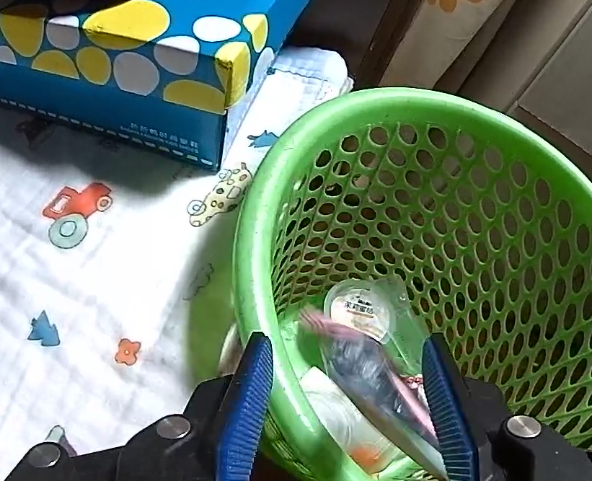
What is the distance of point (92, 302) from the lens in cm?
19.8

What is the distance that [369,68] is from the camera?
0.344 m

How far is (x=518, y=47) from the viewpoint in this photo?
22.39 inches

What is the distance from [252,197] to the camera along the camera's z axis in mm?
184

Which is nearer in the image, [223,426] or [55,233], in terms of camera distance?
[223,426]

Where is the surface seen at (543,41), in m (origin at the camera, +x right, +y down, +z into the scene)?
(0.325, -0.268, 0.484)

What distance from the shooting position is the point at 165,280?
21.1 cm

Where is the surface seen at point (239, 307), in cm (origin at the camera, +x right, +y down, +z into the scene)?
(-2.1, 2.5, 16.2)

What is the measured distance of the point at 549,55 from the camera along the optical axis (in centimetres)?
46.4

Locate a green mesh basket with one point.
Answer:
(418, 100)

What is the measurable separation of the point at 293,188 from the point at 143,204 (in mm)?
83

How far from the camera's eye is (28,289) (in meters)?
0.194

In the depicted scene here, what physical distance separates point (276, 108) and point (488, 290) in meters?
0.235

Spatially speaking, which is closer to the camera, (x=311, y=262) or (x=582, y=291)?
(x=582, y=291)

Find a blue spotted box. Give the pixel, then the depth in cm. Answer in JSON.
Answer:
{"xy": [130, 46], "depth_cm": 18.1}

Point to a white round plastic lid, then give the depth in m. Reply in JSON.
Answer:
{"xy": [360, 312], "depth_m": 0.396}

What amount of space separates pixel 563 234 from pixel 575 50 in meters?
0.309

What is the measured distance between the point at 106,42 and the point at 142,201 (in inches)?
3.45

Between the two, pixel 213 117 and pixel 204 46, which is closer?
pixel 204 46

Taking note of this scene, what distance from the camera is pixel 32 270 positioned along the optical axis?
199 mm
